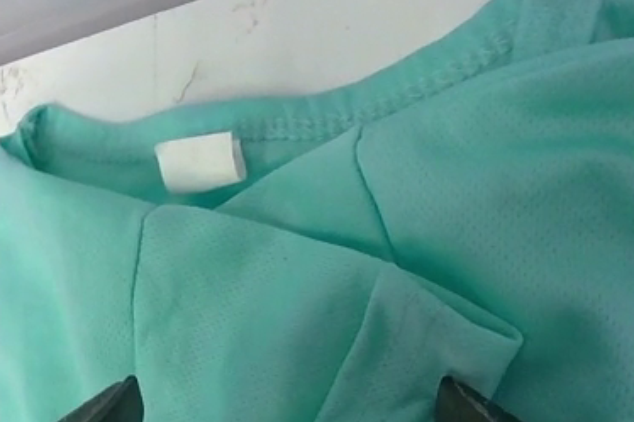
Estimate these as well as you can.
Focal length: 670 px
est. distance the teal fabric seen at (521, 212) to the white label seen at (204, 161) (mm) = 88
the white label seen at (204, 161) width estimate (mm) = 15
the teal fabric seen at (521, 212) vs the white label seen at (204, 161) nearer = teal fabric
